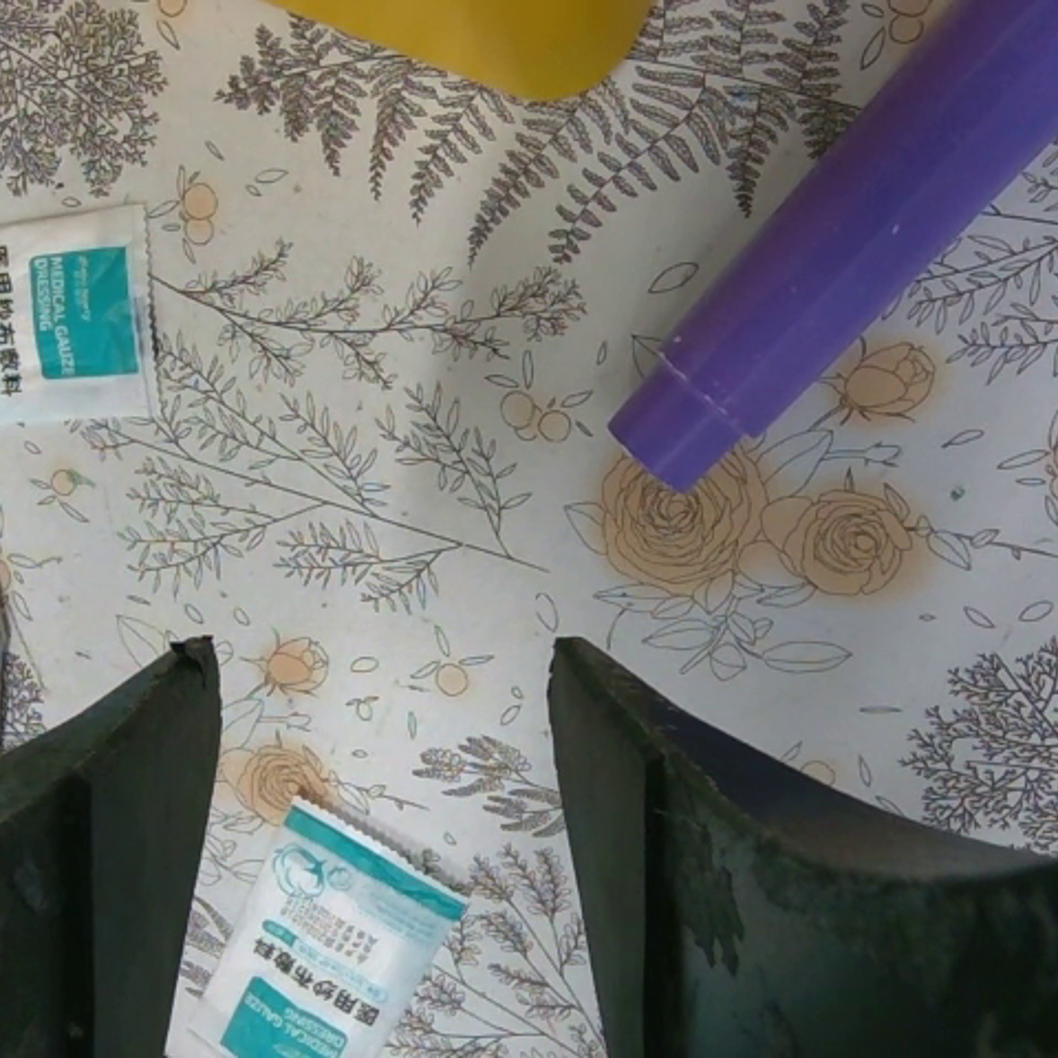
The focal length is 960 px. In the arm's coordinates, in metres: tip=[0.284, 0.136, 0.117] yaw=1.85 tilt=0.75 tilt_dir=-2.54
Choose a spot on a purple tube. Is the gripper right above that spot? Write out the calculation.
Purple tube: at (1019, 60)
Where the gripper would land: (509, 539)
Gap right in the image ~ 0.102 m
Gap up in the image ~ 0.103 m
Image right, in the arm's axes = (cos(yaw), sin(yaw)) = (cos(1.85), sin(1.85)) = (-0.276, 0.961)
Image up, in the arm's axes = (-sin(yaw), cos(yaw)) = (-0.961, -0.276)
Move = gap right * image right + gap up * image up = 0.102 * (-0.276, 0.961) + 0.103 * (-0.961, -0.276) = (-0.127, 0.070) m
Target = tip + move = (0.284, 0.136) + (-0.127, 0.070) = (0.157, 0.206) m
Length of the move = sqrt((-0.127)**2 + 0.070**2) = 0.145 m
Lined up (within 0.02 m)? 0.145 >= 0.02, so no
